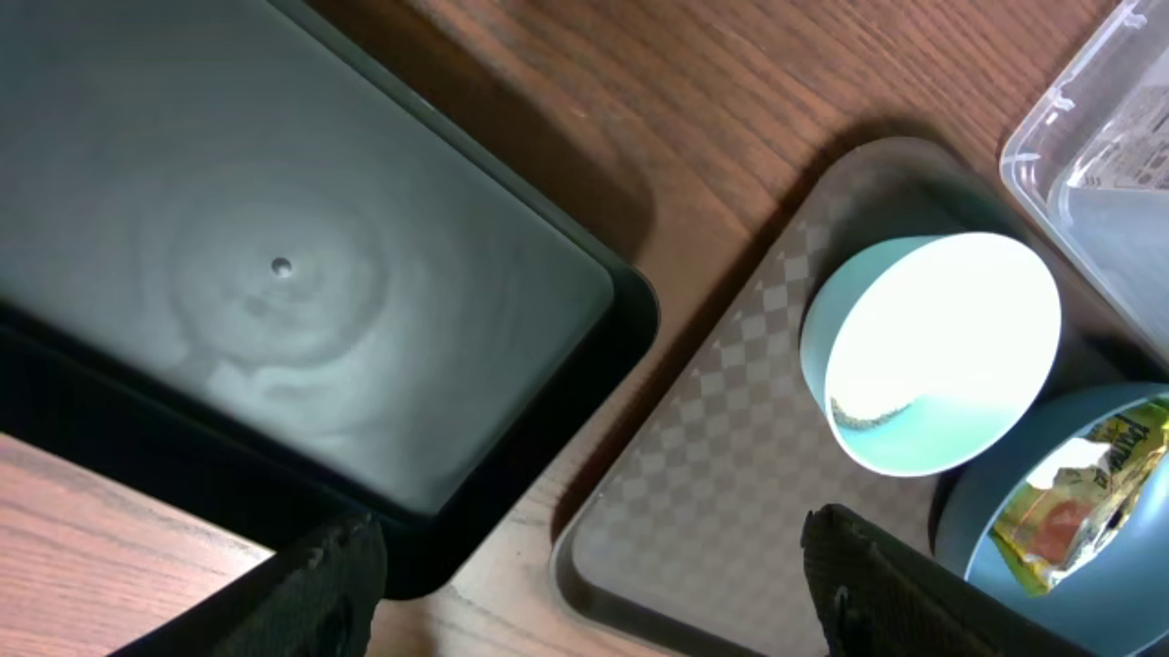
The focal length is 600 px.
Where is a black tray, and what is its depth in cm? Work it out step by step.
Location: (185, 121)
Edge pixels: (180, 506), (374, 63)
Size in pixels = sqrt((374 - 180)^2 + (506 - 63)^2) = 484 px
Real size: about 19.2 cm
Distance = focal length * real size / size in pixels = 600 * 19.2 / 484 = 23.8 cm
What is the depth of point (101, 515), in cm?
27.2
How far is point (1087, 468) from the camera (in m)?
0.32
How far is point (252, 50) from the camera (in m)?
0.22
